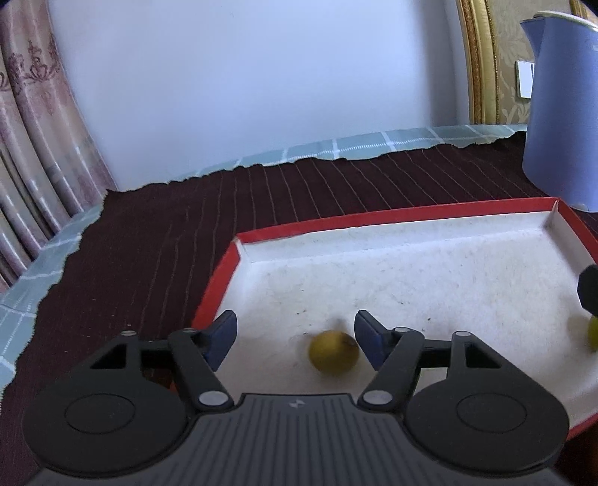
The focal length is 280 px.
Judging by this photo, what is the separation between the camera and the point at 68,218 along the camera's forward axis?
71.4cm

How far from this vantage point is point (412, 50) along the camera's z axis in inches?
19.82

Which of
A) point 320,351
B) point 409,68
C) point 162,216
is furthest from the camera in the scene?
point 409,68

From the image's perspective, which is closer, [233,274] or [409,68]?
[233,274]

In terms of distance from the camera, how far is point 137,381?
0.198 feet

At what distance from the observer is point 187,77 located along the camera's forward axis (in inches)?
25.24

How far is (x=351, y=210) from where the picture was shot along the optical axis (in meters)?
0.292

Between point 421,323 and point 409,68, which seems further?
point 409,68

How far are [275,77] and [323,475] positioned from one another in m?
0.759

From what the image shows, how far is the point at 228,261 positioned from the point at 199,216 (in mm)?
169

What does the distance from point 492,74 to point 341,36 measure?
36.0 cm

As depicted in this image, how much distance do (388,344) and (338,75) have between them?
68.1cm

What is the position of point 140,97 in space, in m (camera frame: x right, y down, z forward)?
(-0.494, -0.480, 0.688)

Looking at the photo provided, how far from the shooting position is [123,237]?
1.254 ft

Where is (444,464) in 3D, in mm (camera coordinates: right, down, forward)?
(28, 41, 36)

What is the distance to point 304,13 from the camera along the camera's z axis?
0.492 metres

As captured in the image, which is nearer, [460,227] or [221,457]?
[221,457]

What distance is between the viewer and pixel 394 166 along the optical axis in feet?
1.120

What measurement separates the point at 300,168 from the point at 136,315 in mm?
288

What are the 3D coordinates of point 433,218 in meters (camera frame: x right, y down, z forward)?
(0.112, -0.026, 0.210)

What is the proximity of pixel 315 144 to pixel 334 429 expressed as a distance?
0.483 meters

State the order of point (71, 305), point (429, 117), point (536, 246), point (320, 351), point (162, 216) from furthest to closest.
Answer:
1. point (429, 117)
2. point (162, 216)
3. point (71, 305)
4. point (536, 246)
5. point (320, 351)

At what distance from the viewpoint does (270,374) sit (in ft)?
0.566
